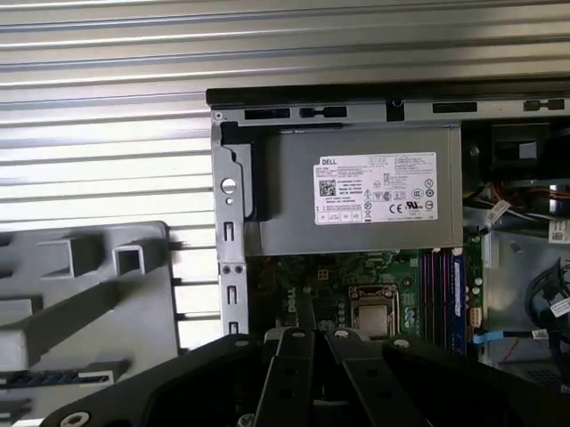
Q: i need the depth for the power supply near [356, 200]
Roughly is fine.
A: 222mm.
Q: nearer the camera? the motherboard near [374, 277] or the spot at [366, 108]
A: The spot at [366, 108].
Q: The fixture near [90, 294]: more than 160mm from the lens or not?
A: Yes.
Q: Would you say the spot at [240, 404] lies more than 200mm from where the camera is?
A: No.
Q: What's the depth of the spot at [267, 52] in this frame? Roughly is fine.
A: 363mm.
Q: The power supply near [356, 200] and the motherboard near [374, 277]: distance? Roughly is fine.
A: 172mm.
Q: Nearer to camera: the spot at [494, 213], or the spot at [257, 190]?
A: The spot at [257, 190].
